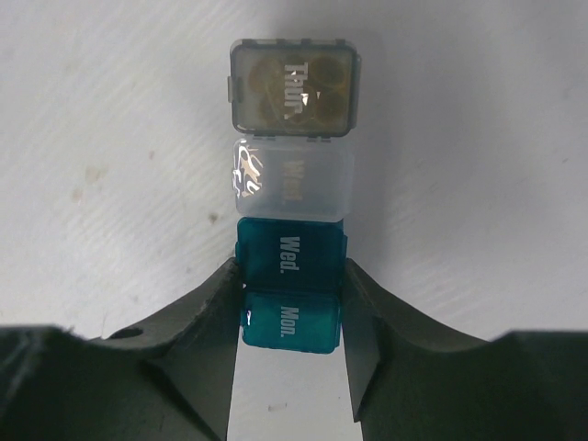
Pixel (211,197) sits 6 inches from the camera.
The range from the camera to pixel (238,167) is 5 inches.
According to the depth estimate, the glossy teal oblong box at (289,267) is 5 inches from the camera.
